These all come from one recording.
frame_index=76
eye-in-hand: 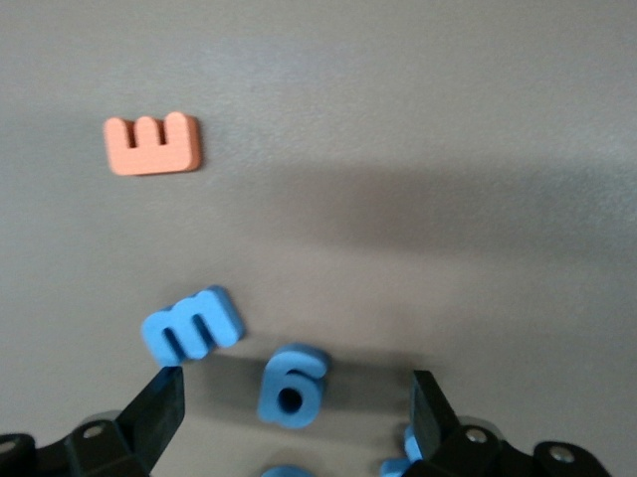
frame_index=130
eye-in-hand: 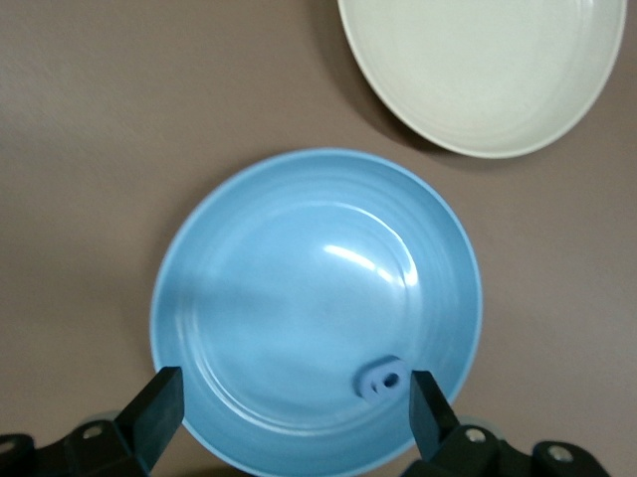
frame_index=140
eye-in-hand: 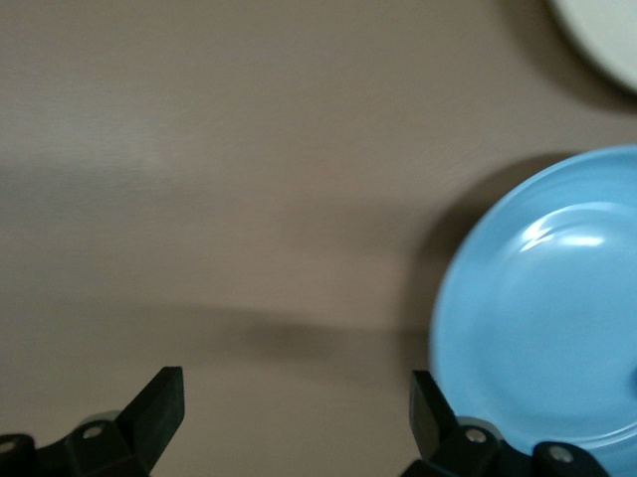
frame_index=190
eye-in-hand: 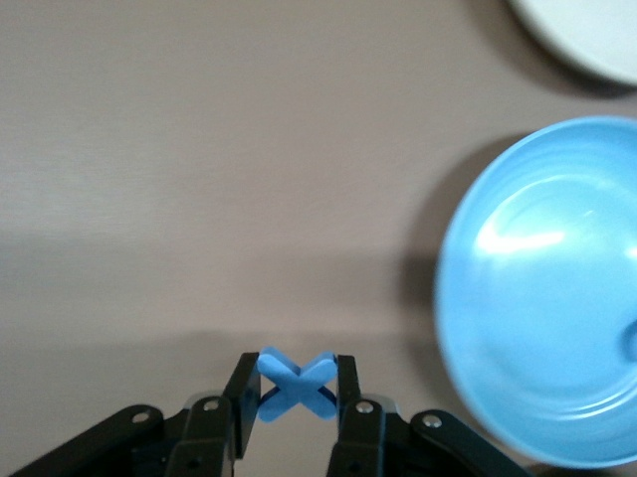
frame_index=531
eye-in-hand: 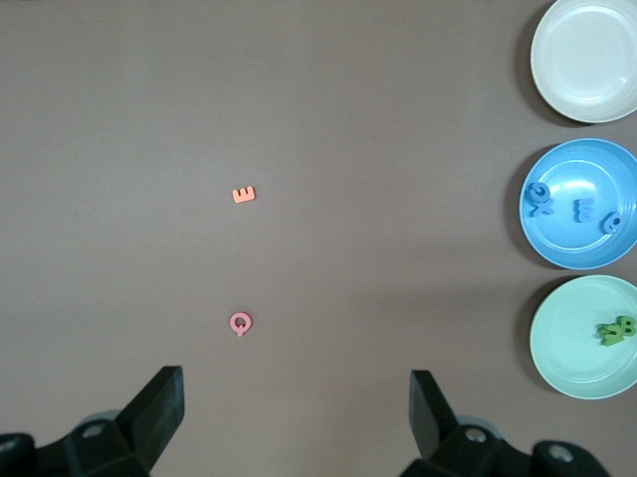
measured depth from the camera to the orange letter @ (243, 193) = 59.9 centimetres
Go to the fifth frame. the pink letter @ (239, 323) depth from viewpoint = 61.9 centimetres
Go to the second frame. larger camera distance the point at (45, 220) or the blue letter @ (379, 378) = the blue letter @ (379, 378)
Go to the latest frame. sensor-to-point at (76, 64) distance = 59.1 centimetres
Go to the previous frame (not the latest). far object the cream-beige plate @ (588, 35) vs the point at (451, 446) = the cream-beige plate @ (588, 35)
